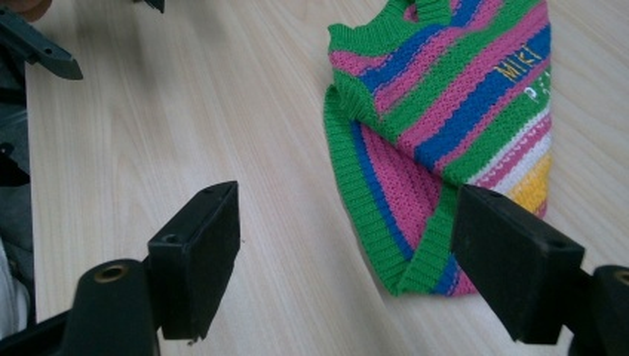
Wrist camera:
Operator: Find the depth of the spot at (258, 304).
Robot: 178 millimetres
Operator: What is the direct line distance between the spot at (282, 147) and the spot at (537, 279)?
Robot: 172 millimetres
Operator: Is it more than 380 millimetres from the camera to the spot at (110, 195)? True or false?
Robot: false
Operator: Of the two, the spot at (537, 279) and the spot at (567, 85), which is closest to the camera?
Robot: the spot at (537, 279)
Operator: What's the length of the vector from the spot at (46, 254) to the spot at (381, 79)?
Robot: 241 millimetres
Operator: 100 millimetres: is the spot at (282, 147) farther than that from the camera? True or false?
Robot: true
